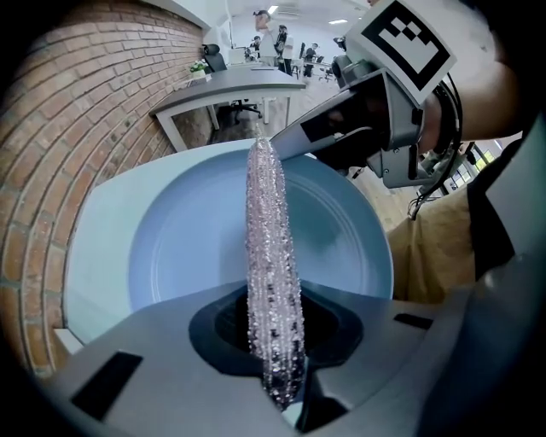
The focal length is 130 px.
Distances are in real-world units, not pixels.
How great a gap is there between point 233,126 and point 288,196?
2.02 m

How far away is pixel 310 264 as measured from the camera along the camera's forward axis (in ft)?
0.40

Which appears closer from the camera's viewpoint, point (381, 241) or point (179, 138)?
point (381, 241)

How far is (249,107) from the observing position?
1.71m

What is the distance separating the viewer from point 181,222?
0.13 m

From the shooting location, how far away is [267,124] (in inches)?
64.81

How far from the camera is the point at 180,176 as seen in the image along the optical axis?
130 mm

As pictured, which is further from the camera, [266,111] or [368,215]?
[266,111]

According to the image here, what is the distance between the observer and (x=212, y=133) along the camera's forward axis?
148.6cm

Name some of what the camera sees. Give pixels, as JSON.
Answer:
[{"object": "scrubber", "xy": [271, 282]}]

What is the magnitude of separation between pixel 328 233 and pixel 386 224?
141.2cm

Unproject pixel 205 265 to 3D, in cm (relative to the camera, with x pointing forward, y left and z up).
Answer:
(12.1, 6.8, -5.1)

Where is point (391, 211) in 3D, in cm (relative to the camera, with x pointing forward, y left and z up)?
(109.9, -129.2, 5.0)

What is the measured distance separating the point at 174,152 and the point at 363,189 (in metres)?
1.68

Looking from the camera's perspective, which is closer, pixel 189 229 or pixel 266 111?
pixel 189 229

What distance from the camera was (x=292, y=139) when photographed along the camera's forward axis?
0.351ft

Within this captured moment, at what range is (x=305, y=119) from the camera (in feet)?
0.29
